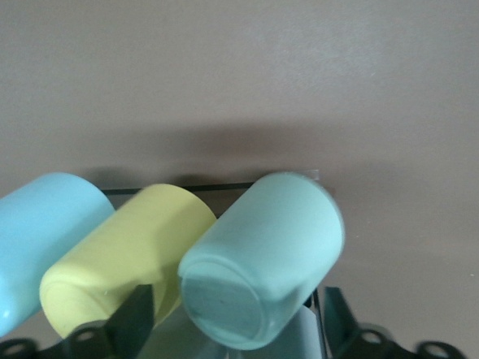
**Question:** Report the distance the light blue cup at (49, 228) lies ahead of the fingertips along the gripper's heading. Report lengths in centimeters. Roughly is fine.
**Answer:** 2

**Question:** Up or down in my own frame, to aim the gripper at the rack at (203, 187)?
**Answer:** up

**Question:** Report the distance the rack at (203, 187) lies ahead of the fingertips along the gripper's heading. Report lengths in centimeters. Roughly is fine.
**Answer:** 14

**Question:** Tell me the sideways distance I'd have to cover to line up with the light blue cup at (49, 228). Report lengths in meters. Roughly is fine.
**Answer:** 0.11 left

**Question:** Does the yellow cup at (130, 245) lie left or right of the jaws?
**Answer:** left

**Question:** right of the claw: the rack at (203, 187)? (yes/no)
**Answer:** No

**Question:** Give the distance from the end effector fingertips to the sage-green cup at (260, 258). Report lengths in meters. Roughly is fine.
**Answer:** 0.04

